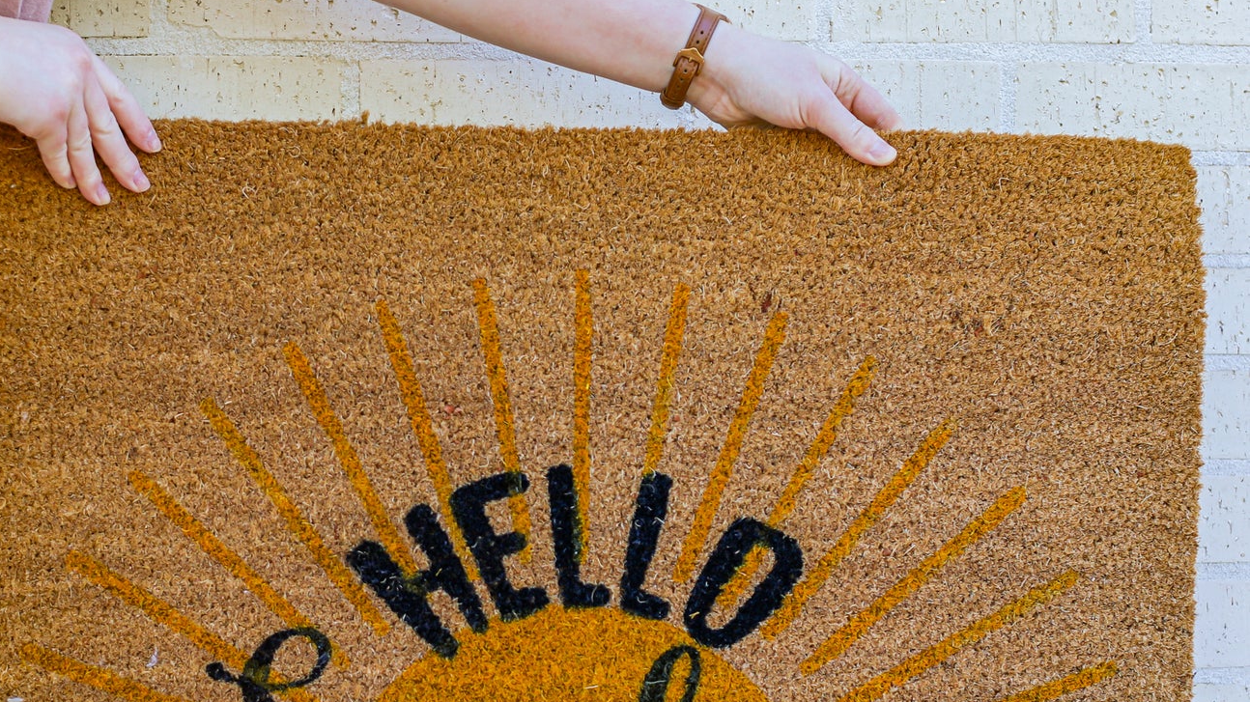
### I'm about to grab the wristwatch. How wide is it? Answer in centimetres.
1.6 centimetres

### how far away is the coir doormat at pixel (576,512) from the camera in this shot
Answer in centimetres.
100.2 centimetres

